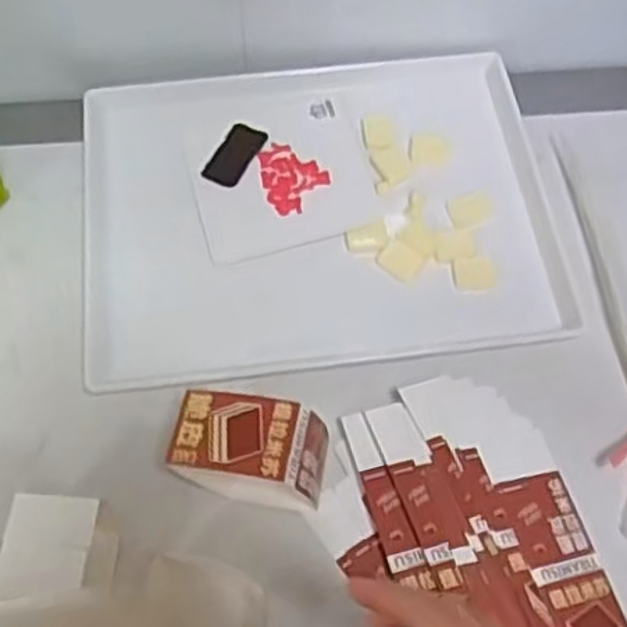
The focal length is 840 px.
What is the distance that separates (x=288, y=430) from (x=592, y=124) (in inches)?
18.05

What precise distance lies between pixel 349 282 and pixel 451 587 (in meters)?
0.27

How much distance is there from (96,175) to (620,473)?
53.3 cm

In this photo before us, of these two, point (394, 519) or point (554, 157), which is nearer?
point (394, 519)

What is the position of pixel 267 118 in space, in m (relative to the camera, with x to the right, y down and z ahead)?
(-0.045, -0.193, 0.823)

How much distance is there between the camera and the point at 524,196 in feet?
2.60

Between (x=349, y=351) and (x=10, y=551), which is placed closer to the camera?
(x=10, y=551)

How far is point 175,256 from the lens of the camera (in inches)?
29.77

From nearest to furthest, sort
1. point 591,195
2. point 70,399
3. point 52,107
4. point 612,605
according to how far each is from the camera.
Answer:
1. point 612,605
2. point 70,399
3. point 591,195
4. point 52,107

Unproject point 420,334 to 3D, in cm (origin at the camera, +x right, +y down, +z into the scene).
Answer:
(9.3, 1.8, 72.8)

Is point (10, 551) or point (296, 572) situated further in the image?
point (296, 572)

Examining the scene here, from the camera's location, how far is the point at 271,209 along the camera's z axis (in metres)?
0.78

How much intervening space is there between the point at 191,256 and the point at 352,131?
0.21 meters

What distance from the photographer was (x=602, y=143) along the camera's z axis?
2.670 ft

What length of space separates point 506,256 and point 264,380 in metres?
0.25

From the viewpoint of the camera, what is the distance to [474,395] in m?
0.70

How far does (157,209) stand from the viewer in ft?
2.55

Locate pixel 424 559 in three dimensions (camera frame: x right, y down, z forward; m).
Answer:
(0.081, 0.180, 0.619)

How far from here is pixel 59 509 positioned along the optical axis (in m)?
0.57

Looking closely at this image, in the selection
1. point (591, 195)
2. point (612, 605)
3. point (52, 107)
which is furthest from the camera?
point (52, 107)

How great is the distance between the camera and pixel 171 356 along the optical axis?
716mm

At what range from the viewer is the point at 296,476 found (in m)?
0.60

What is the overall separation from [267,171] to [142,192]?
0.12 meters
